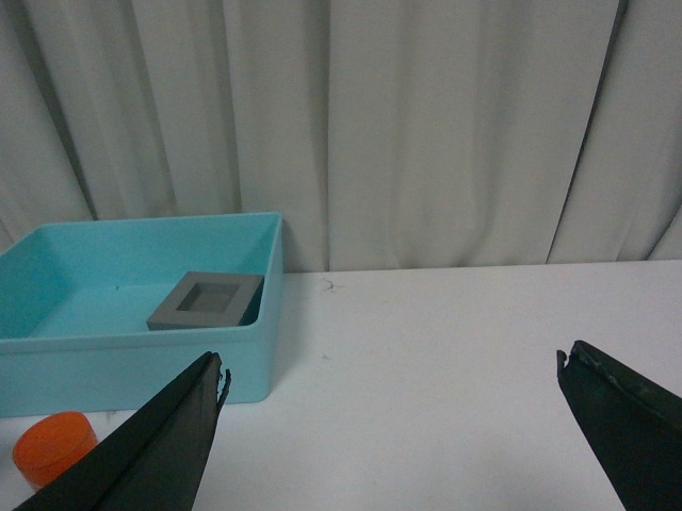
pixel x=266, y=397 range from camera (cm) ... 42.3
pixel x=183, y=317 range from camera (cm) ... 40.5
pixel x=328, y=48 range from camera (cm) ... 44.2
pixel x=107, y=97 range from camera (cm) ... 47.0
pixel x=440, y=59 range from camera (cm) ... 46.0
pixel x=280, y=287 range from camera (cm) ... 55.3
